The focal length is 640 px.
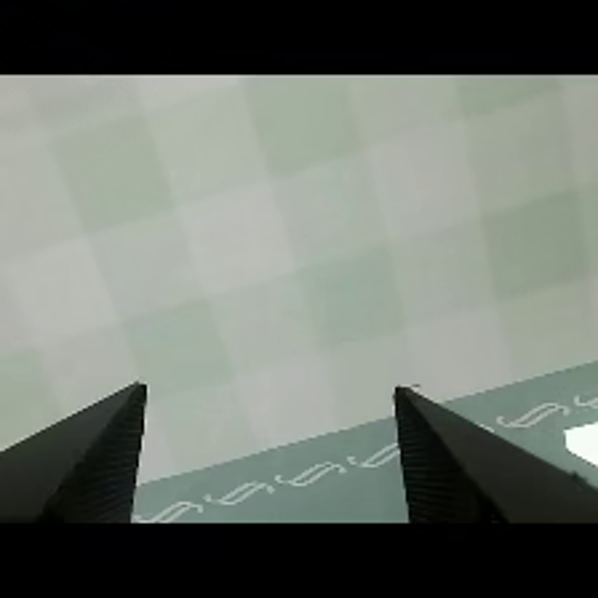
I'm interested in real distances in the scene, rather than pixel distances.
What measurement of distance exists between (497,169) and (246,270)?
0.11 meters

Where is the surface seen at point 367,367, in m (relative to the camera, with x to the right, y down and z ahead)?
(0.039, 0.026, 0.284)

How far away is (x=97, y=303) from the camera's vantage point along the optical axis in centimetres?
27.4

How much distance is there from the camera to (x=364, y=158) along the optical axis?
256 millimetres

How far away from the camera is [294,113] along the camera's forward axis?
0.823 ft

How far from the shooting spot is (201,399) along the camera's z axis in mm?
288

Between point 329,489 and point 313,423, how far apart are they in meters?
0.04

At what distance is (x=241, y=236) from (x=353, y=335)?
65 millimetres

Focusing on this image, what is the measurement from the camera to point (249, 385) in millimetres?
286

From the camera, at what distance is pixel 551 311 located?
0.28 m

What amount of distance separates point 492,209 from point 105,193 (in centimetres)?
15.8

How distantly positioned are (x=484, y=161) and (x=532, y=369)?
0.314 ft

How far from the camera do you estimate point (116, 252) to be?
26.8 cm

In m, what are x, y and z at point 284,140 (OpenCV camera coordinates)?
(0.002, -0.067, 0.254)

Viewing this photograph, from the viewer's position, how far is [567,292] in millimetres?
274

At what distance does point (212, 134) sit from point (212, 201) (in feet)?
0.09

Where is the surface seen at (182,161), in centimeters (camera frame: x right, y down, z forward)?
(-3.8, -5.9, 25.6)

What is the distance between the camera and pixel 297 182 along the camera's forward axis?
0.850 feet
